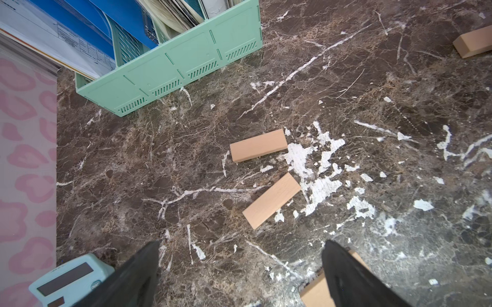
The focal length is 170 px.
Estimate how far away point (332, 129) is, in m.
0.270
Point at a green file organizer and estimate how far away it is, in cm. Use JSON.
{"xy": [149, 74], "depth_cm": 30.1}
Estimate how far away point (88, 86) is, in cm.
28.2
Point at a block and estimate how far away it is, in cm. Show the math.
Pixel: (282, 191)
Edges: (248, 221), (295, 180)
Size in the image = √((295 − 248)² + (221 − 180)²) = 62 px
True size ≈ 8.9 cm
Distance = focal length × true size / size in the image = 170 × 8.9 / 62 = 24.4 cm
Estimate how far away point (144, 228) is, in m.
0.297
